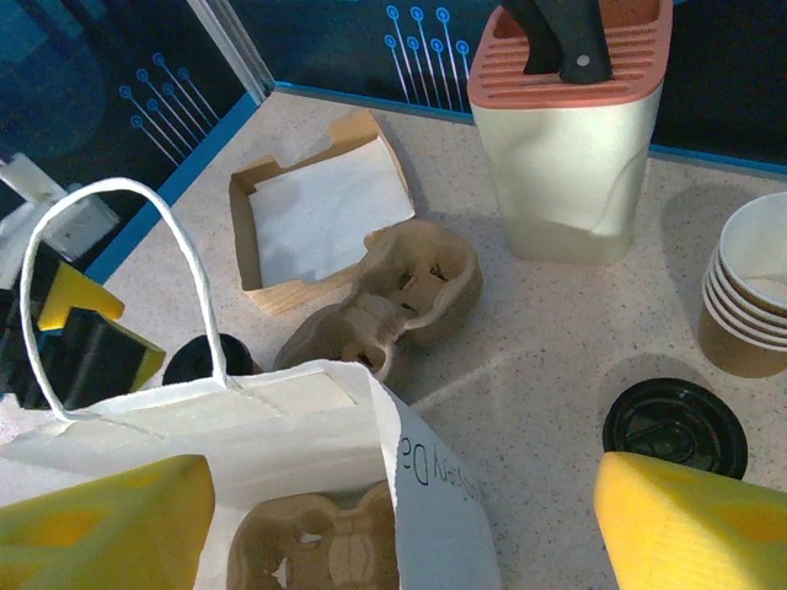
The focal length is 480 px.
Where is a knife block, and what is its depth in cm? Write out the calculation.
Location: (566, 135)
Opposite edges: (474, 117), (650, 135)
Span in the image = √((650 - 474)² + (135 - 117)²) = 177 px
True span ≈ 12.4 cm
Distance = focal length · true span / span in the image = 480 · 12.4 / 177 = 33.6 cm
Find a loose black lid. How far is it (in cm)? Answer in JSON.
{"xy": [674, 424], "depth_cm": 35.7}
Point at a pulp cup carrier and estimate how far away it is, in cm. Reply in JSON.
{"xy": [320, 547], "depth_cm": 40.7}
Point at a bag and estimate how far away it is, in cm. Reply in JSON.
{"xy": [246, 430], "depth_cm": 26.1}
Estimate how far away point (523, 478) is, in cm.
39.6
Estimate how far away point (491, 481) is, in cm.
40.3
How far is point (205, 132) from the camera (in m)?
0.834
